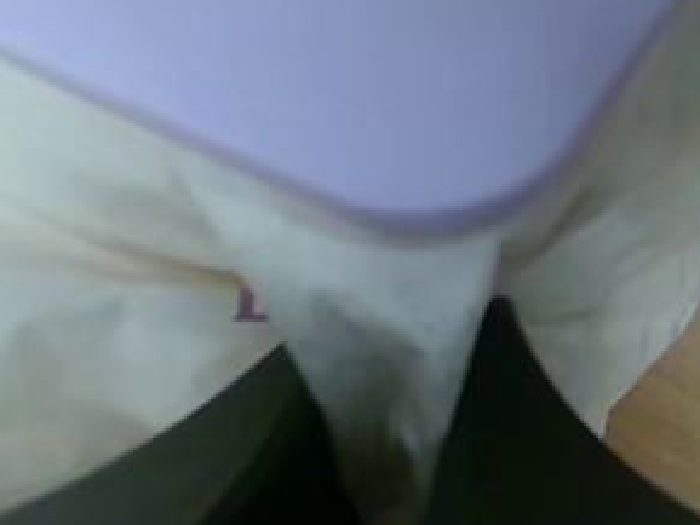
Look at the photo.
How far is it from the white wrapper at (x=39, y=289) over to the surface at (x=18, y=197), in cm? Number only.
1.4
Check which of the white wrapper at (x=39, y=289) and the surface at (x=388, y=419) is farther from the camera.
white wrapper at (x=39, y=289)
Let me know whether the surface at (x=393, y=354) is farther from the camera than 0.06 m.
Yes
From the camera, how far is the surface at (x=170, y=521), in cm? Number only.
7.3
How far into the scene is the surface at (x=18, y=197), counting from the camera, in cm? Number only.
12.2
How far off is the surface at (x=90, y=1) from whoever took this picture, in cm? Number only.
10.4
